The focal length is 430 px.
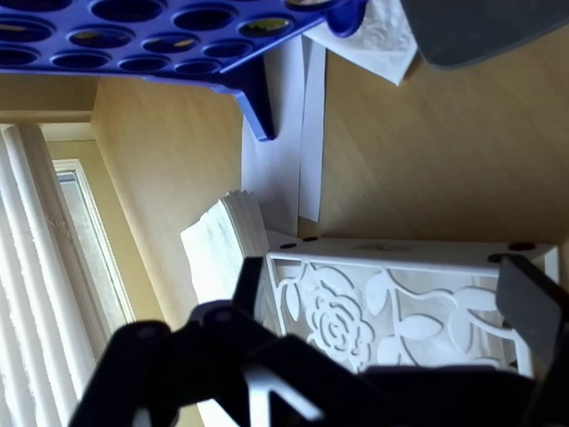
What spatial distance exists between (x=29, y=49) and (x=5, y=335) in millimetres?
435

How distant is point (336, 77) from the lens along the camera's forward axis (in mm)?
276

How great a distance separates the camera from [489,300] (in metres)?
0.184

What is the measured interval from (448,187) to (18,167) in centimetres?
56.6

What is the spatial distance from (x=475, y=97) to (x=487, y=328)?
0.109 metres

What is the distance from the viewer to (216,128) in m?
0.392

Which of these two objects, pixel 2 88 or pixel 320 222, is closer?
pixel 320 222

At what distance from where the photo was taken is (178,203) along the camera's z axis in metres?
0.482

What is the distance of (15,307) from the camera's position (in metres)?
0.513

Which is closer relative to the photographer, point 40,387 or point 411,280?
point 411,280

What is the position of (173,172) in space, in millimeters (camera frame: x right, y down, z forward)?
(-119, -44, 473)

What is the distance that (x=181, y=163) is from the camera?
455 mm

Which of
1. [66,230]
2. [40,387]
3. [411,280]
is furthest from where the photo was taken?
[66,230]

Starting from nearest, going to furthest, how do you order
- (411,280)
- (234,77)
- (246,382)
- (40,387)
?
(246,382), (411,280), (234,77), (40,387)

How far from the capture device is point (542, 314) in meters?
0.128

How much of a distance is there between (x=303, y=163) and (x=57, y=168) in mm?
481

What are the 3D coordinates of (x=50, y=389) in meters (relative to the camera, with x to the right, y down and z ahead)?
(-0.256, 0.193, 0.485)

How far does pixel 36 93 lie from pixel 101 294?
0.950 feet

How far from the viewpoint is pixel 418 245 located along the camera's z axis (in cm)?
23.4

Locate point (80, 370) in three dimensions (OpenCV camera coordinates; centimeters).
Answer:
(-22.9, 17.7, 49.8)

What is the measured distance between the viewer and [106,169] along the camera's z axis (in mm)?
644

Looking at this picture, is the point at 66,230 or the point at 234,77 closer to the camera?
the point at 234,77

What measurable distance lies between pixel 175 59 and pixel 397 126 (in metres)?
0.124
